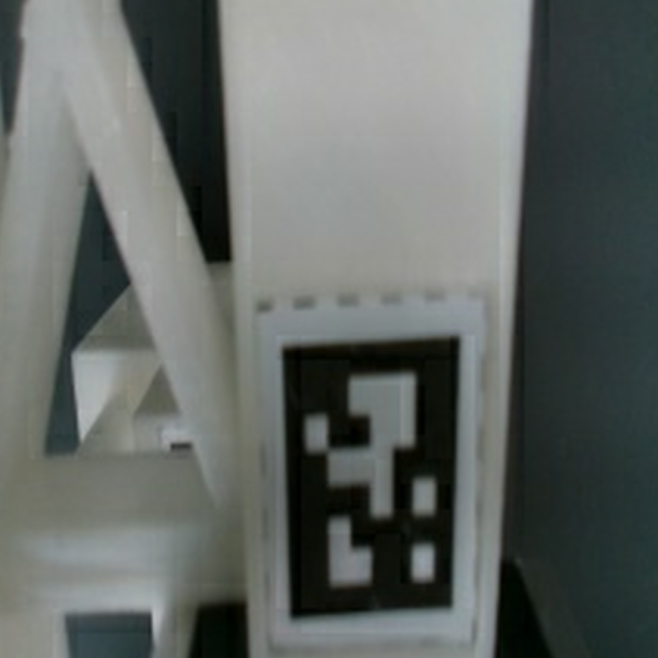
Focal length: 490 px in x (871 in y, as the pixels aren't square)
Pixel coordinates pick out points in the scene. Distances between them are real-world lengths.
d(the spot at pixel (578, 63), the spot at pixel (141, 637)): 0.26 m
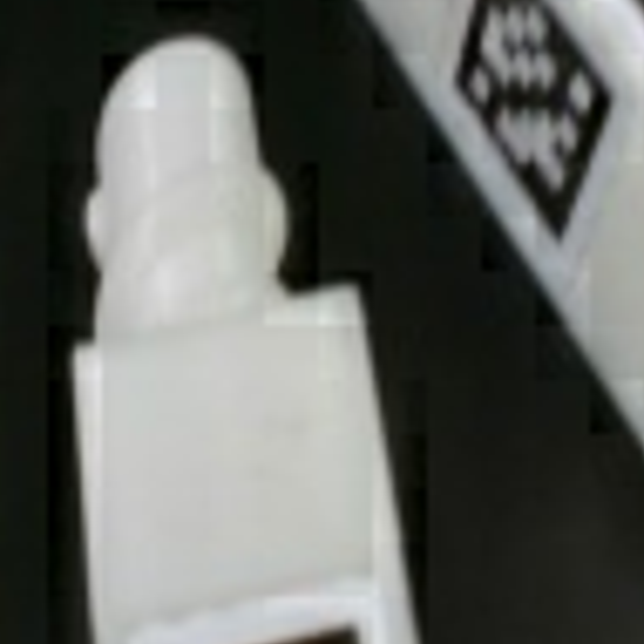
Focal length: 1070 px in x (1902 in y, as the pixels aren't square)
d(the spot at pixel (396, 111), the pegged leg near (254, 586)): 0.07 m
